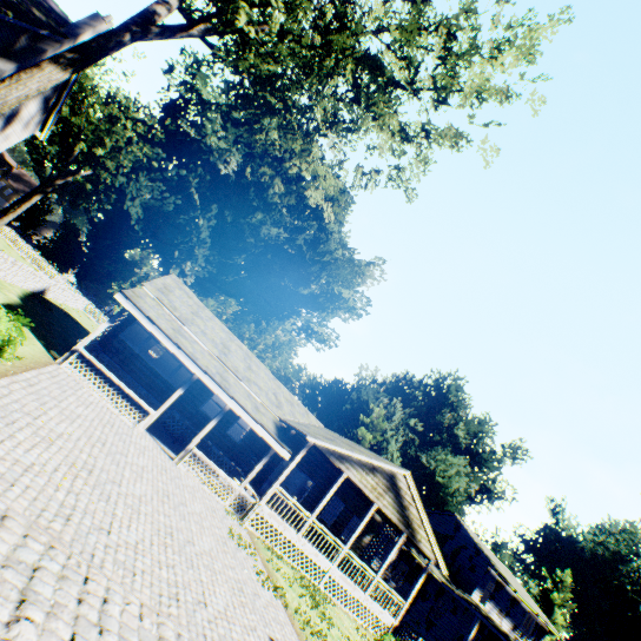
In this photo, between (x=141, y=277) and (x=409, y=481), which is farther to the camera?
(x=141, y=277)

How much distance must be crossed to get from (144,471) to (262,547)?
6.82 meters

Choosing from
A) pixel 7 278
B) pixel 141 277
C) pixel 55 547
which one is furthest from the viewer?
pixel 141 277

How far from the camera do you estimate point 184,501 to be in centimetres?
1273

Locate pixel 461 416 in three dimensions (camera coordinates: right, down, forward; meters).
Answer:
(20.37, 13.76, 54.19)

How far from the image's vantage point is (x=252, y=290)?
49.4 metres

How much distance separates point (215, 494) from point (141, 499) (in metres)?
7.44

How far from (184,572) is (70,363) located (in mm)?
11558

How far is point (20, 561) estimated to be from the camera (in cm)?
493

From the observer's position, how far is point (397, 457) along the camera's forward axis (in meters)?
53.7

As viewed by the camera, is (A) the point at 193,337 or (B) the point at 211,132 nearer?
(A) the point at 193,337

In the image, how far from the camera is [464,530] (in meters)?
35.6

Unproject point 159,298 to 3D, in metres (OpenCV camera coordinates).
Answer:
(-8.09, -1.14, 19.29)

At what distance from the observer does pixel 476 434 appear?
188 feet

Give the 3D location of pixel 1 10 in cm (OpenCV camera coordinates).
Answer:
(-1242, -1214, 1473)

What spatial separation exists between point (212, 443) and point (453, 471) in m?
34.5

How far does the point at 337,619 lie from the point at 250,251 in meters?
37.6

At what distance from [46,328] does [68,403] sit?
30.0 feet

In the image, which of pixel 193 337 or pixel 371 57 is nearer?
pixel 371 57

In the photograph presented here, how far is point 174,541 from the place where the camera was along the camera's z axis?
938 centimetres

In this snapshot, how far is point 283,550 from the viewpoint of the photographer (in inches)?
689

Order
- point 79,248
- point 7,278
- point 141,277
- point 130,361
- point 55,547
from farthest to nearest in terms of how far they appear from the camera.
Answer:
point 79,248
point 141,277
point 7,278
point 130,361
point 55,547

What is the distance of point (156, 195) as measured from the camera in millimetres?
39135
